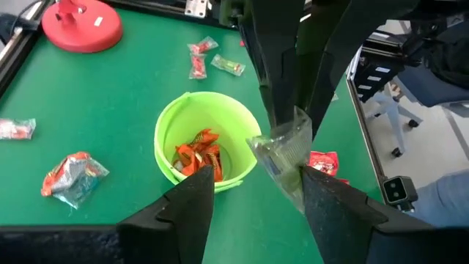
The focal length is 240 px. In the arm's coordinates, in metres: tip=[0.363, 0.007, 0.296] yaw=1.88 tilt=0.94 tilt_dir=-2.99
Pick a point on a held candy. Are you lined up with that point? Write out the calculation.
Held candy: pixel (282, 149)
Going straight down, the gripper lands at: (258, 175)
Gap right in the image ≈ 0.006 m
Gap up in the image ≈ 0.005 m
Image right, in the arm's axes = (cos(yaw), sin(yaw)) = (cos(1.88), sin(1.88)) = (-0.304, 0.953)
Image up, in the arm's axes = (-sin(yaw), cos(yaw)) = (-0.953, -0.304)
Move = gap right * image right + gap up * image up = 0.006 * (-0.304, 0.953) + 0.005 * (-0.953, -0.304) = (-0.007, 0.004) m
Target = tip + move = (0.363, 0.007) + (-0.007, 0.004) = (0.356, 0.011) m
Distance to move = sqrt((-0.007)^2 + 0.004^2) = 0.008 m
Lined up (within 0.02 m)? 0.008 < 0.02, so yes
